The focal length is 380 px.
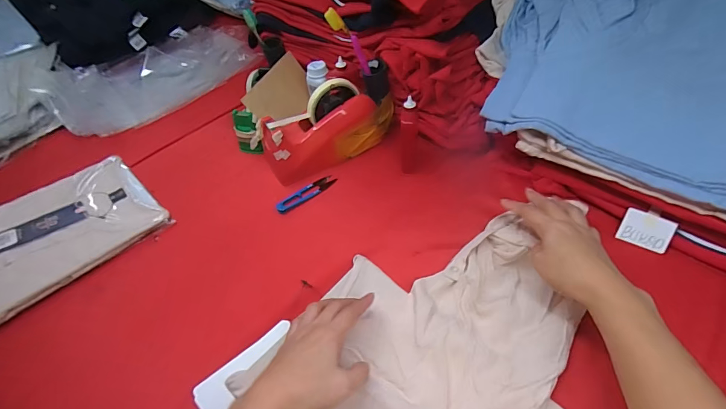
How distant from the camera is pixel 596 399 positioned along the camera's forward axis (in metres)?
0.36

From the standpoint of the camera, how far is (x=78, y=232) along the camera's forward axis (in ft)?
1.77

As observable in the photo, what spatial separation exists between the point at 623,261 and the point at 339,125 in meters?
0.43

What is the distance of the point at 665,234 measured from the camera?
1.531 feet

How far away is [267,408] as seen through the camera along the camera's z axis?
11.71 inches

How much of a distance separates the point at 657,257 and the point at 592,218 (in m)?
0.08

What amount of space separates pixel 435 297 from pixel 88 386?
469mm

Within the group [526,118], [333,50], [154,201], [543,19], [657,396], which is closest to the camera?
[657,396]

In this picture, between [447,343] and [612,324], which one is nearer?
[612,324]

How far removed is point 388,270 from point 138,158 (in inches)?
19.68

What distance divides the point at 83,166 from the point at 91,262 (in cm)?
21.8

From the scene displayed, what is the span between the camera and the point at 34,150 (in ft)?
2.35

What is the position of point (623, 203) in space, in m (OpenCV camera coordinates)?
(0.338, -0.001, 0.490)

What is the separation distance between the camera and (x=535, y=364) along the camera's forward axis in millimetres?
380

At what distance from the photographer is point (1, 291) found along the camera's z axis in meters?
0.48

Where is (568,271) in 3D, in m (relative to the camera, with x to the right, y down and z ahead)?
(0.193, 0.062, 0.354)

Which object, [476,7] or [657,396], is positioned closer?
[657,396]

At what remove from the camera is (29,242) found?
0.53 meters

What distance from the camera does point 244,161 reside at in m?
0.69

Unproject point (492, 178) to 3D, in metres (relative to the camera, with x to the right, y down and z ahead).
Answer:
(0.195, -0.039, 0.566)

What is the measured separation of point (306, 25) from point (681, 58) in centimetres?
59.7

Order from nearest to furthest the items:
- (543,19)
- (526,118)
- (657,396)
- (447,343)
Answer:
(657,396)
(447,343)
(526,118)
(543,19)

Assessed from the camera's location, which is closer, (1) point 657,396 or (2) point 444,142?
(1) point 657,396
